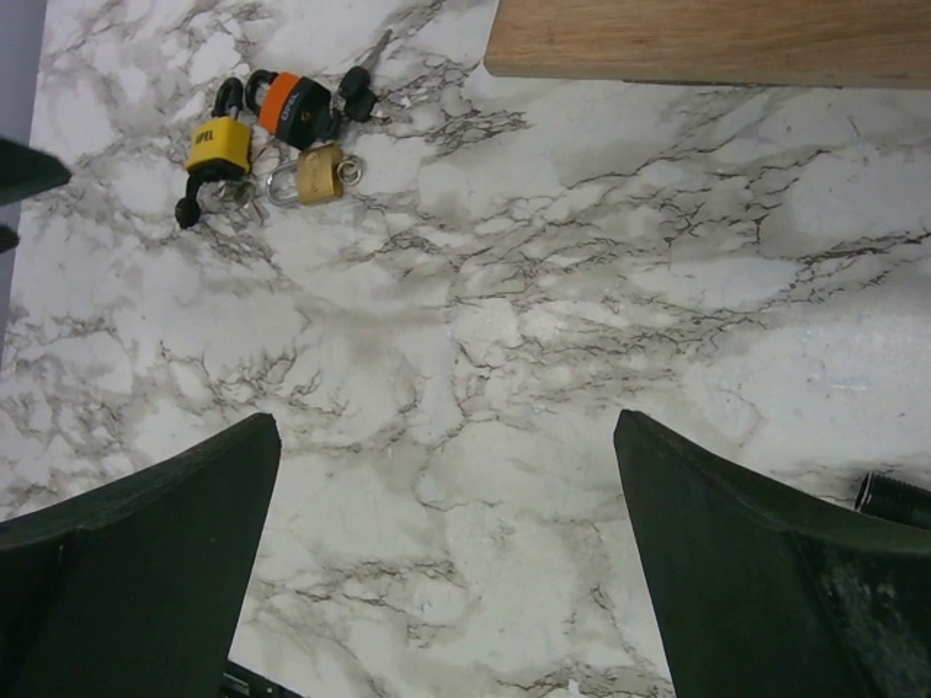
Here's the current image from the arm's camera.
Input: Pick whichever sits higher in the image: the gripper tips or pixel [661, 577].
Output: the gripper tips
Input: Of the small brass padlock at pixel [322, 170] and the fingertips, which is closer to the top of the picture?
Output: the small brass padlock at pixel [322, 170]
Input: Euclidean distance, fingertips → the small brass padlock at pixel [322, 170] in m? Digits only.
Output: 0.288
